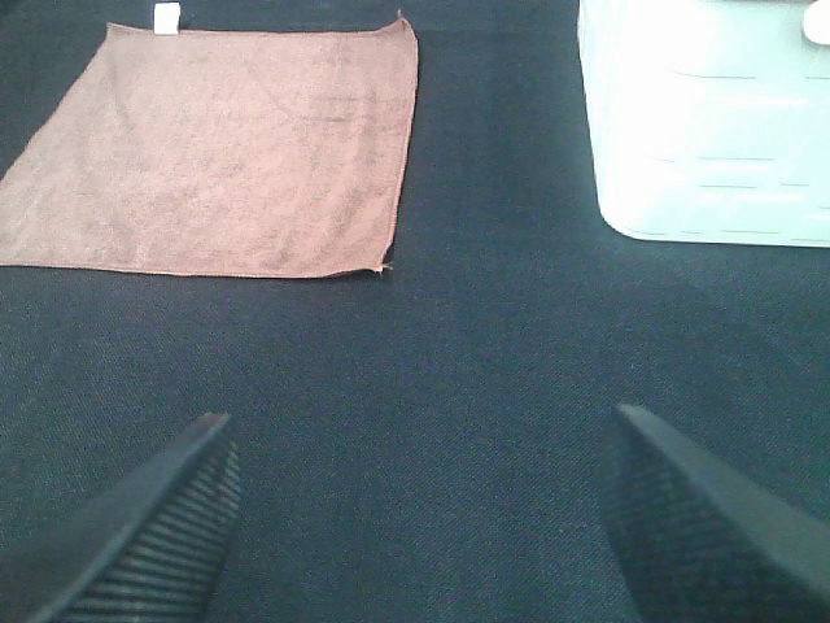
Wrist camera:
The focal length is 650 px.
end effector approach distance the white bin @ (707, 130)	11.9 inches.
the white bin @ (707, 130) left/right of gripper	Right.
